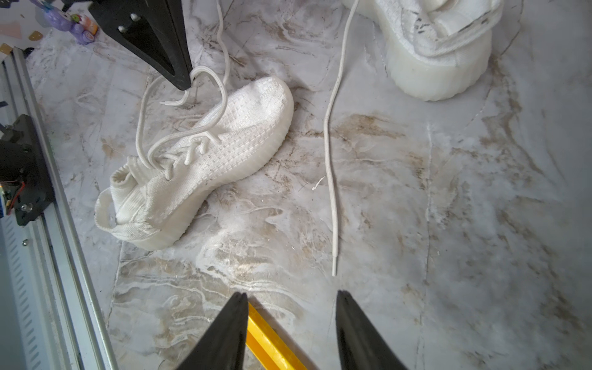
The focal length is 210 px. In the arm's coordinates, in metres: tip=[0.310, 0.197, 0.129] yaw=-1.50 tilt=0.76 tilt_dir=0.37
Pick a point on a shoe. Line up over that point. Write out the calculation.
Shoe: pixel (436, 32)
Spot straight below the gripper: (323, 271)
Offset right in the picture ≈ 0.096 m
Offset up in the picture ≈ 0.165 m
Picture right, in the arm's axes = (cos(yaw), sin(yaw)) = (cos(-1.50), sin(-1.50)) = (0.071, -0.997)
Picture up, in the arm's axes = (-sin(yaw), cos(yaw)) = (0.997, 0.071)
Move = offset right · picture right + offset up · picture up = 0.096 · (0.071, -0.997) + 0.165 · (0.997, 0.071) = (0.171, -0.084) m
Goal = tip + move = (0.310, 0.197) + (0.171, -0.084) = (0.481, 0.113) m
Length of the move = √(0.171² + (-0.084)²) = 0.191 m
Lined up already (within 0.02 m)? 0.191 ≥ 0.02, so no
